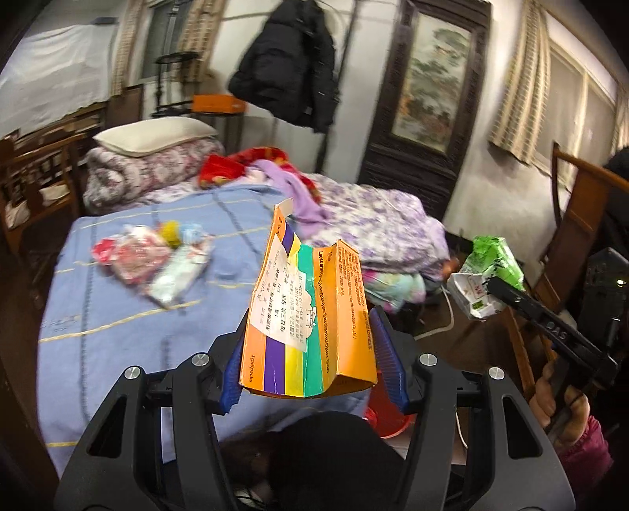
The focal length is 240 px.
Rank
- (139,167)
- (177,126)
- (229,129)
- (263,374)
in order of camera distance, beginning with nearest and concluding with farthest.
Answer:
(263,374) < (139,167) < (177,126) < (229,129)

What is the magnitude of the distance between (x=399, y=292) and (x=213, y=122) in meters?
1.795

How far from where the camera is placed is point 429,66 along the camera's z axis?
3.178 ft

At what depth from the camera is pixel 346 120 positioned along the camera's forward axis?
1452mm

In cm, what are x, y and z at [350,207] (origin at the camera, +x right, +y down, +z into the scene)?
(15.8, -20.1, 108.9)

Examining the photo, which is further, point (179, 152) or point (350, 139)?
point (350, 139)

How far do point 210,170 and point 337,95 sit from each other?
0.821 m

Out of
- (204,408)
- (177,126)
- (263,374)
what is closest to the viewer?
(204,408)

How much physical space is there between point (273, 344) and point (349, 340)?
0.034 m

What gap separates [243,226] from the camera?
476 millimetres

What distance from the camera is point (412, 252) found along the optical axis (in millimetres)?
719

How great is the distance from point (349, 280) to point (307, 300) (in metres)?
0.027

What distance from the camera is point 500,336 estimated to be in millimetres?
995

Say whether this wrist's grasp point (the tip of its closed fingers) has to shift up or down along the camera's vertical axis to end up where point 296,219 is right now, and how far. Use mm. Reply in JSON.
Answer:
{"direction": "up", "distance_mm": 135}

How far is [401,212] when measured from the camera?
3.422 feet

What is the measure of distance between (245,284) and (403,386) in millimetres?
306

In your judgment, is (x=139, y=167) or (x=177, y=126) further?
(x=177, y=126)

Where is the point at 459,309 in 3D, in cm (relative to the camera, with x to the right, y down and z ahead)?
(79.2, 32.2, 113.8)

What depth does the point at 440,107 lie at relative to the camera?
1.072 metres

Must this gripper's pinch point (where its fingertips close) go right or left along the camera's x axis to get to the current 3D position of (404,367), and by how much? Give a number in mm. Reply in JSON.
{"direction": "right", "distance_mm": 32}

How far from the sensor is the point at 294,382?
0.306ft

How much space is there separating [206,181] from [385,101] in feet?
3.447

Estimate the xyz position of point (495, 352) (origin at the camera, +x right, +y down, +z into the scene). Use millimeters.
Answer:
(918, 517, 902)

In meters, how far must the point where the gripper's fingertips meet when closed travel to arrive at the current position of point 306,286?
0.016

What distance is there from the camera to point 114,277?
0.293 meters

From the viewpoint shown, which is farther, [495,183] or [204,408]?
[495,183]

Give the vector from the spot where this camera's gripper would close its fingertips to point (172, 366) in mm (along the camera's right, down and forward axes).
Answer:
(-159, 93, 82)
